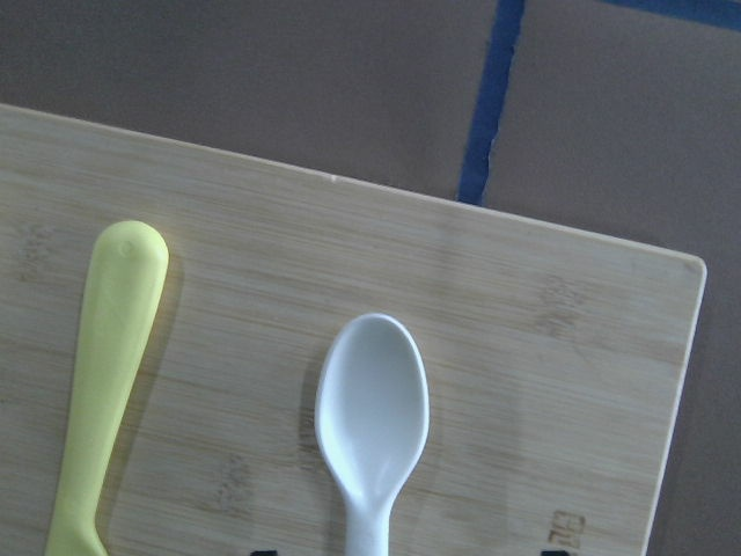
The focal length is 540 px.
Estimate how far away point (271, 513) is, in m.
0.169
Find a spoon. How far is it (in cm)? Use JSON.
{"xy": [371, 405], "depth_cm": 16.3}
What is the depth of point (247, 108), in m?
0.179
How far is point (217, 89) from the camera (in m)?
0.179
